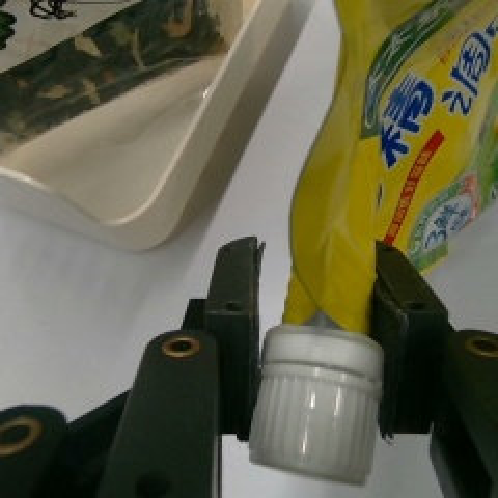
[request] Estimate the distance between the camera and the pouch located at (440, 133).
[reply] 4.9 inches
[request] Where in the image do you see a white ribbed cap, and how far from the camera (in inches)?
[reply] (316, 399), 2.9 inches
